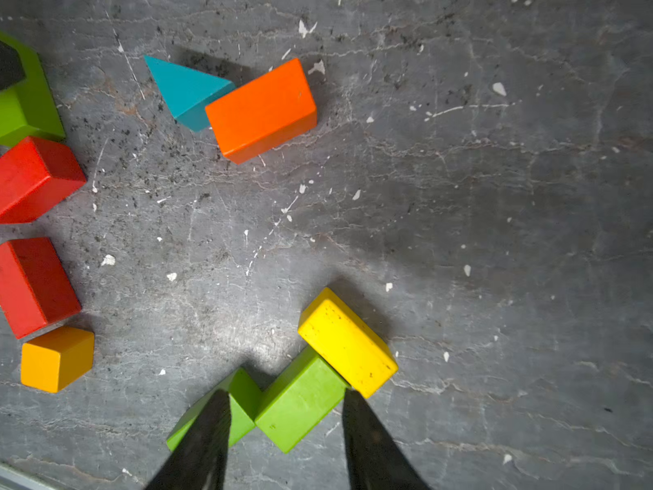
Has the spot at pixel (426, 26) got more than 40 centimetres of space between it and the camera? No.
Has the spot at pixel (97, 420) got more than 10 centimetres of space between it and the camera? Yes.
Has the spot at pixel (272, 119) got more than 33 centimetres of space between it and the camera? No.
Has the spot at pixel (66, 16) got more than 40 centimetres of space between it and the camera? No.
